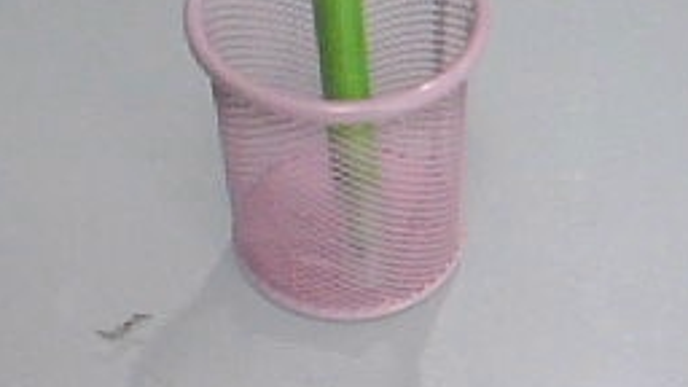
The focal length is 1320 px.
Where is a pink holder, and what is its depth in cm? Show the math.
Pixel: (345, 189)
Edge pixels: (219, 120), (463, 120)
Size in pixels = 463 - 219 = 244 px
Actual size ~ 7.2 cm
Depth = focal length * actual size / size in pixels = 1320 * 7.2 / 244 = 39.0 cm
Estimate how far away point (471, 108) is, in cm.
51.7
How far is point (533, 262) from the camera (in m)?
0.472
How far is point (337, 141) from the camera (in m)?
0.380
